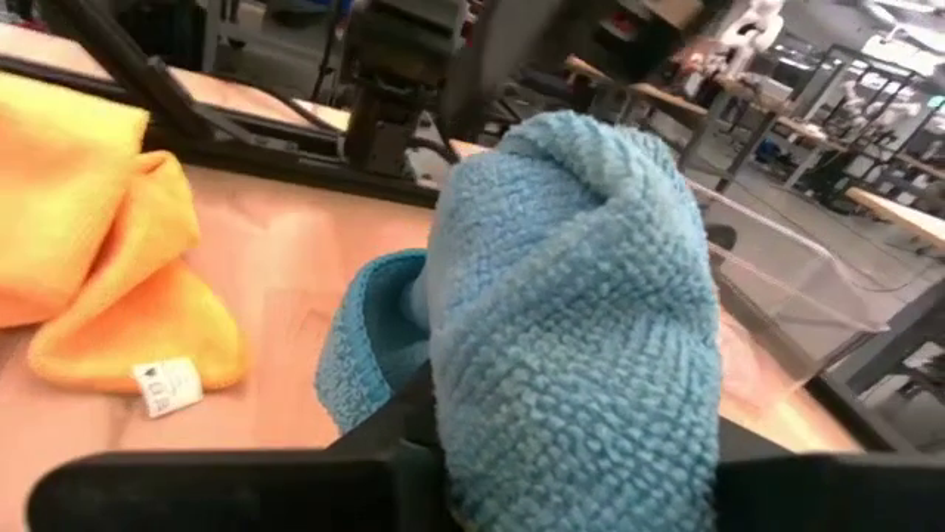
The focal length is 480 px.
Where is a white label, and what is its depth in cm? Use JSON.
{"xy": [169, 377], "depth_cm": 20.3}
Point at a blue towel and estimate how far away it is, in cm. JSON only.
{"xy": [552, 305], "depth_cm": 6.0}
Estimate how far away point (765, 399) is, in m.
0.357
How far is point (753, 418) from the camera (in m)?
0.354
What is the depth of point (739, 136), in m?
3.848
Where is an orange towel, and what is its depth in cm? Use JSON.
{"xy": [99, 231], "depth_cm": 20.5}
